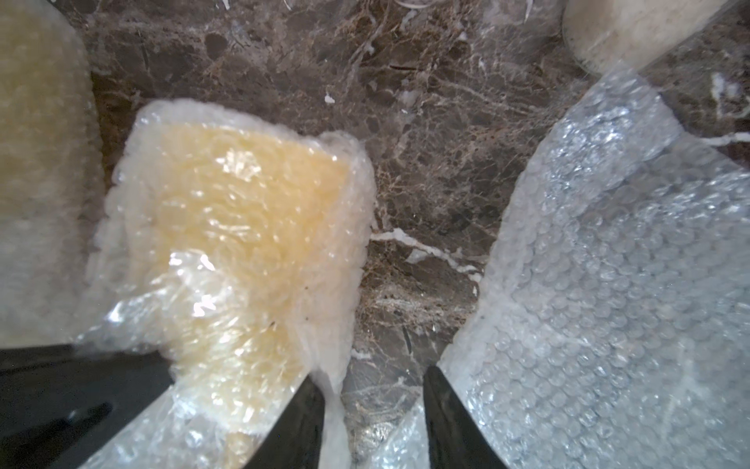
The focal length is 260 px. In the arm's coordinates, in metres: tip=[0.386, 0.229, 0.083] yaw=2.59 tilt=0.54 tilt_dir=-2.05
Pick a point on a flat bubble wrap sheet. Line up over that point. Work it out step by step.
Flat bubble wrap sheet: at (608, 284)
Where the gripper would land: (379, 328)
Error right in the picture ≈ 0.135 m
Error up in the picture ≈ 0.028 m
Picture right, in the arm's axes = (cos(yaw), sin(yaw)) = (cos(2.59), sin(2.59)) = (-0.852, 0.524)
Picture up, in the arm's axes = (-sin(yaw), cos(yaw)) = (-0.524, -0.852)
Move = error right × picture right + error up × picture up = 0.135 × (-0.852, 0.524) + 0.028 × (-0.524, -0.852) = (-0.130, 0.047) m
New position = tip + move = (0.386, 0.229) + (-0.130, 0.047) = (0.256, 0.276) m
Distance to move = √((-0.130)² + 0.047²) = 0.138 m
Lined up before the move (within 0.02 m)? 0.138 ≥ 0.02, so no
